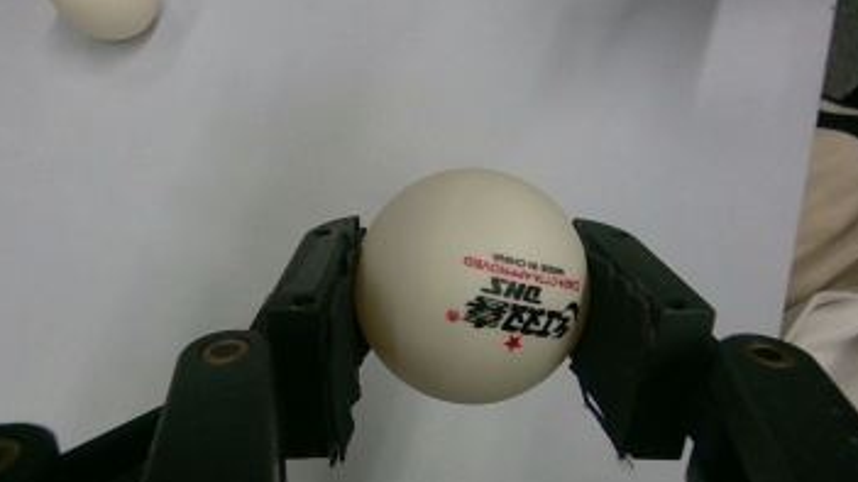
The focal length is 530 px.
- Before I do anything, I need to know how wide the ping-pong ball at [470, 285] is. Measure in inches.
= 1.3
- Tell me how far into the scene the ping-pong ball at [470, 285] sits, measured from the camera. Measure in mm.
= 67
